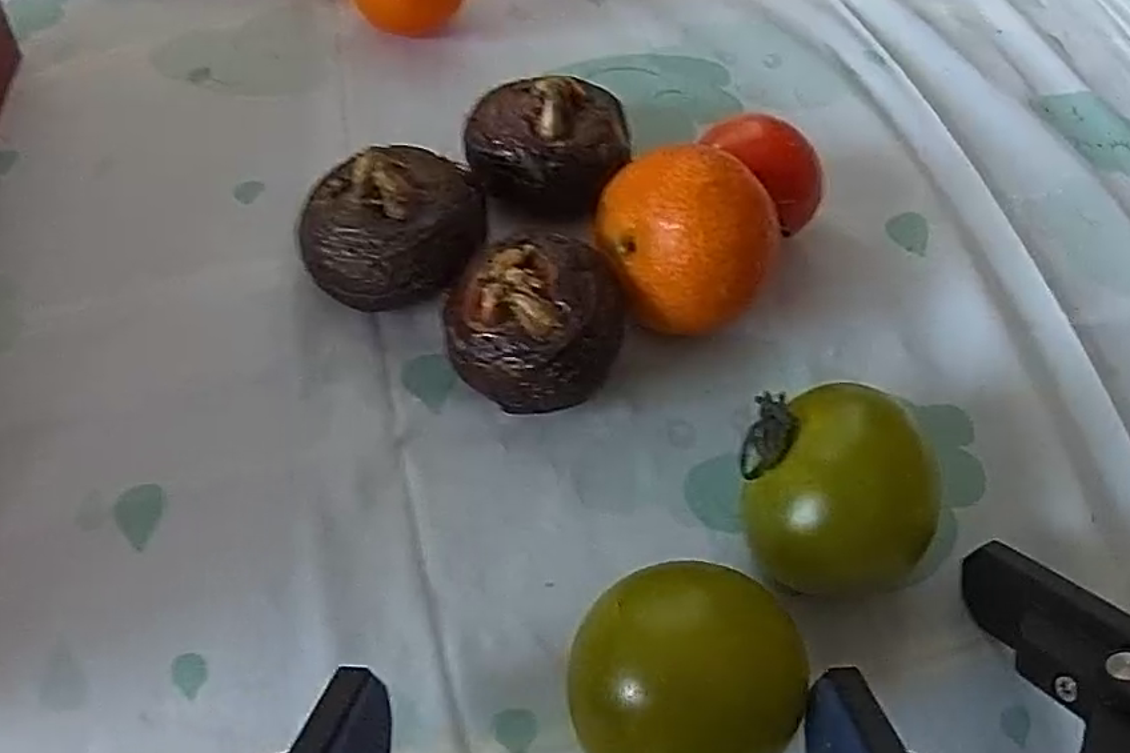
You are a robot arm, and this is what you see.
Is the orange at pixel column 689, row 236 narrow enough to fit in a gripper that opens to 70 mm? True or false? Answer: true
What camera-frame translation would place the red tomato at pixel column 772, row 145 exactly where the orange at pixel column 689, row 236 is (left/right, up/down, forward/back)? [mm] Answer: 22 mm to the left, 29 mm down and 23 mm back
